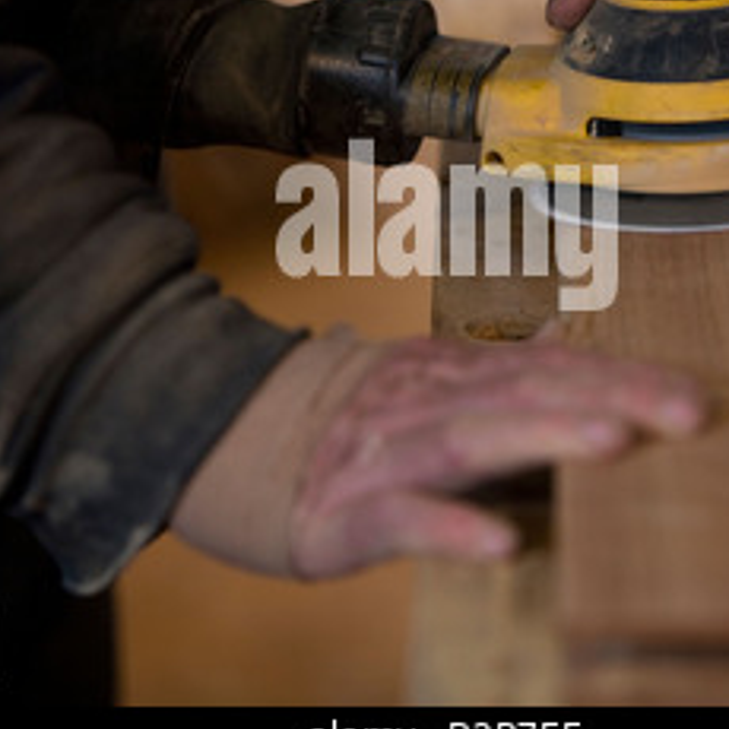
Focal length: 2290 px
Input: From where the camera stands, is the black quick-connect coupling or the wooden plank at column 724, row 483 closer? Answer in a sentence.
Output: Between the black quick-connect coupling and the wooden plank at column 724, row 483, the lens is nearest to the wooden plank.
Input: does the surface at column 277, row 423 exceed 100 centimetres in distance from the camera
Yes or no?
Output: no
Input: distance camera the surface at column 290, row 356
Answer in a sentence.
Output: The estimated depth of the surface at column 290, row 356 from the camera is 78.0 centimetres.
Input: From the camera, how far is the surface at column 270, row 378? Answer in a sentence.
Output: From the lens, the surface at column 270, row 378 is about 77.3 centimetres away.
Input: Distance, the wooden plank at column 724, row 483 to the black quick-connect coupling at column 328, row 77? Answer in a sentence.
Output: Measured point to point, the wooden plank at column 724, row 483 and the black quick-connect coupling at column 328, row 77 are 30.1 centimetres apart.
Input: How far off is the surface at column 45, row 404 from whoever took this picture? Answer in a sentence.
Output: Looking through the camera, the surface at column 45, row 404 is about 76.0 centimetres away.
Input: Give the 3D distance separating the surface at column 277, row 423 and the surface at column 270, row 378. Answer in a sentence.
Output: The distance from the surface at column 277, row 423 to the surface at column 270, row 378 is 1.8 centimetres.
